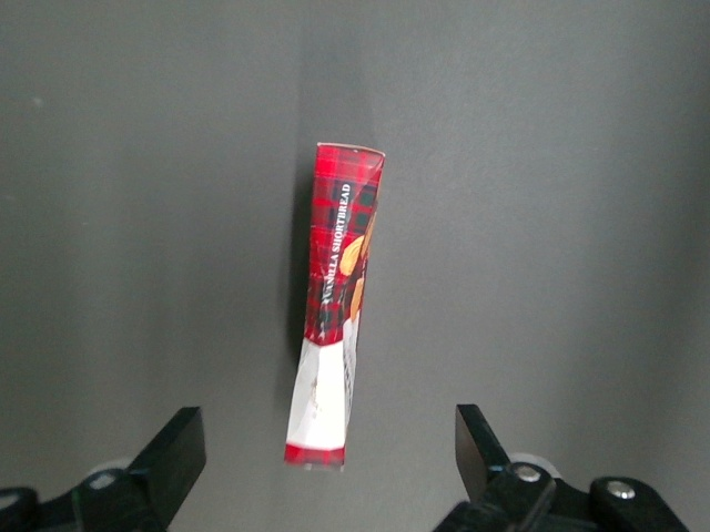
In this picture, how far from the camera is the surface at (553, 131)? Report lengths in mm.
360 millimeters.
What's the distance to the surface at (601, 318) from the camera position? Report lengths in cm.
38.6 centimeters.
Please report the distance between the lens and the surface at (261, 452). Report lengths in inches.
15.6 inches.
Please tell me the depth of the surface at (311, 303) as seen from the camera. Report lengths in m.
0.270 meters.
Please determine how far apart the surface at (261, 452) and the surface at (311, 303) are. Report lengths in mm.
204 millimeters.
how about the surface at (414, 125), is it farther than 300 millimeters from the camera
Yes.
